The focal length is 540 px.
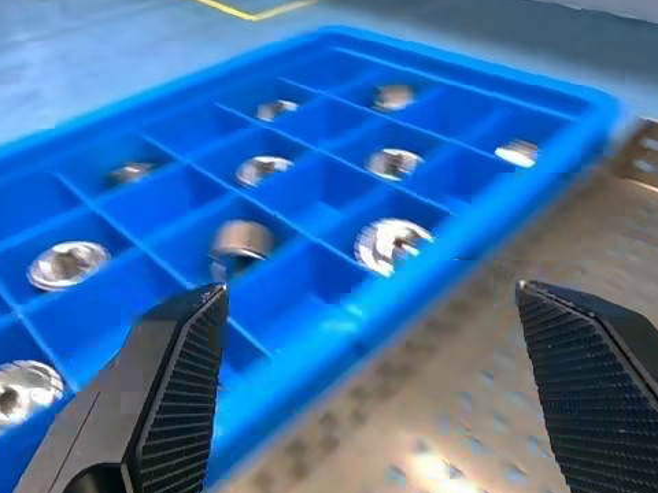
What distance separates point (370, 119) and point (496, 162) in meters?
0.090

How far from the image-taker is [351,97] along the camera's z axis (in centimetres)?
39.8

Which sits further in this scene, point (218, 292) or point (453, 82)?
point (453, 82)

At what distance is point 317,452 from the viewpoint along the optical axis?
0.718ft

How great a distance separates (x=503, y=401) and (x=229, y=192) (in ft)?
0.561

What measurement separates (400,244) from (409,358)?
56mm

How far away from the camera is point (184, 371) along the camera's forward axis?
7.5 centimetres

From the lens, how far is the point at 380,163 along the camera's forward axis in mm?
334

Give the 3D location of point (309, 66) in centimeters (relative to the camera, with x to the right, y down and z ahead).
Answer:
(-1.6, -14.3, 42.9)

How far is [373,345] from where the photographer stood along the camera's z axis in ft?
0.723

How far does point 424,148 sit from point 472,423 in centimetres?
17.5

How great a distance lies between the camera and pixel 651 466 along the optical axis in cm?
6.6

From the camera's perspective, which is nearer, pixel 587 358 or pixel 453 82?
pixel 587 358

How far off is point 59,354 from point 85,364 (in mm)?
12

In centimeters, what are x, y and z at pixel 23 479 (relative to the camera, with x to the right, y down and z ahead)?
(-3.3, 2.5, 5.7)

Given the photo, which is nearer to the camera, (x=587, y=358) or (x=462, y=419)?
(x=587, y=358)

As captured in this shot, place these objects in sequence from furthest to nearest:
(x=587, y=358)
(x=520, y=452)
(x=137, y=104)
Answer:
(x=137, y=104) > (x=520, y=452) > (x=587, y=358)

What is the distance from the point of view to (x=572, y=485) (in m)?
0.085

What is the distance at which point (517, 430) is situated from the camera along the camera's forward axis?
0.758 feet

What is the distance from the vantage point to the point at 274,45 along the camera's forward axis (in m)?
0.409

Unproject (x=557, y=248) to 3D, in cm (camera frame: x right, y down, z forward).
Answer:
(13.0, 0.1, 31.3)

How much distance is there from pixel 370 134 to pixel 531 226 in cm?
11.3

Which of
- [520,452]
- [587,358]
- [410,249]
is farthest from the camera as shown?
[410,249]
